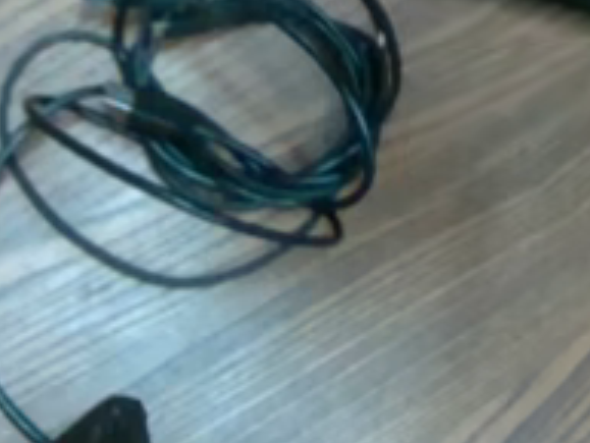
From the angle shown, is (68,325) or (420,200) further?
(420,200)

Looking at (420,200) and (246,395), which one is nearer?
(246,395)

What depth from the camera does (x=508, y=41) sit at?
1.620ft

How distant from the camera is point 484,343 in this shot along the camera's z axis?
461 mm

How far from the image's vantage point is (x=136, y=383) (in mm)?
434

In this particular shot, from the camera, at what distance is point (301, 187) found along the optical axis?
45.2 cm

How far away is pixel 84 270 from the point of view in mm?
440

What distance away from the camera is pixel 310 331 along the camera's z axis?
45.0cm

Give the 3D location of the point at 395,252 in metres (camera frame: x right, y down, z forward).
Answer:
(0.048, 0.014, 0.463)

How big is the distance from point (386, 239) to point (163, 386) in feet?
0.384

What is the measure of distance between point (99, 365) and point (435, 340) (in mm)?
146

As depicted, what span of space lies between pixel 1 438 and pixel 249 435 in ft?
0.322

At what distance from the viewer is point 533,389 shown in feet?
1.510

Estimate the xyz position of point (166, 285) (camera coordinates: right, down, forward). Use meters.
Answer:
(-0.054, 0.027, 0.444)

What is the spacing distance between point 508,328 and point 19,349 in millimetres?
214

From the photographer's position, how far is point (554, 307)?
1.541 ft

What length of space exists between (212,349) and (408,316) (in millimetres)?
88

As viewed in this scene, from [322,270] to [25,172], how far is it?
0.135 meters

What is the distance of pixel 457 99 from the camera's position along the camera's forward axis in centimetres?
48.2

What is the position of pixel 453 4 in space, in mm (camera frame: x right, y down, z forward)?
(81, -110, 492)
